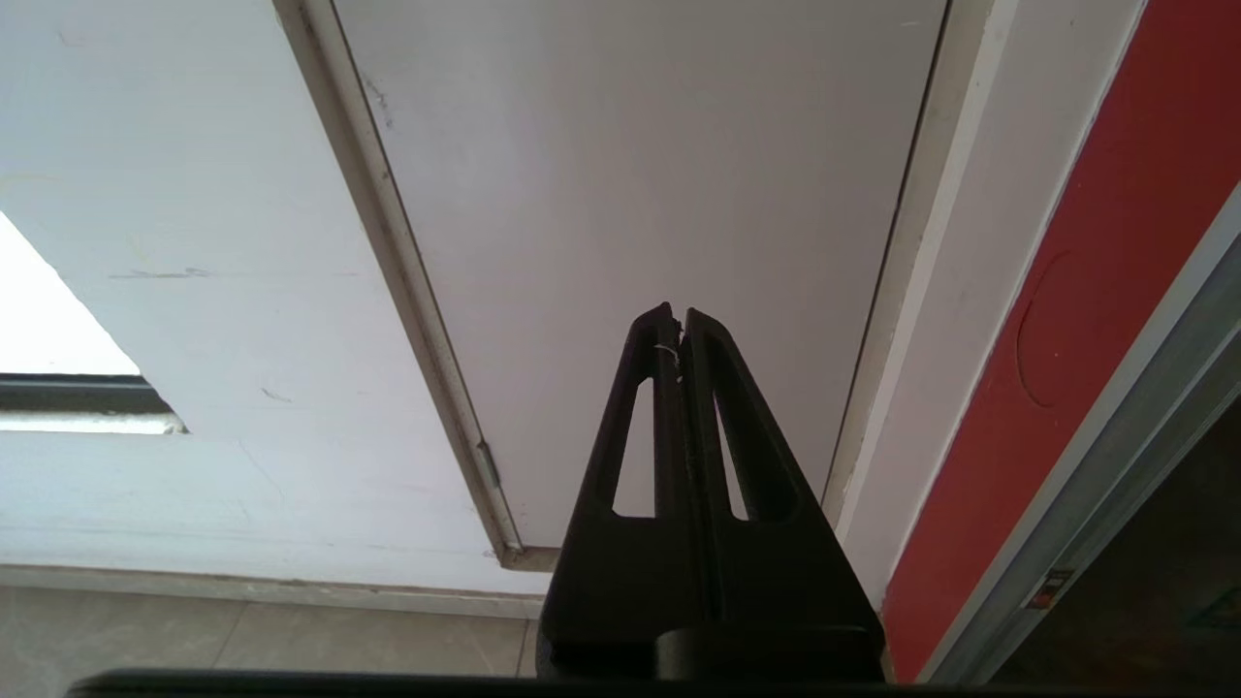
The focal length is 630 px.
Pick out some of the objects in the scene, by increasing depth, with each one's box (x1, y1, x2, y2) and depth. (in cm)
- white door: [338, 0, 943, 546], 62.1 cm
- window: [0, 212, 185, 433], 98.5 cm

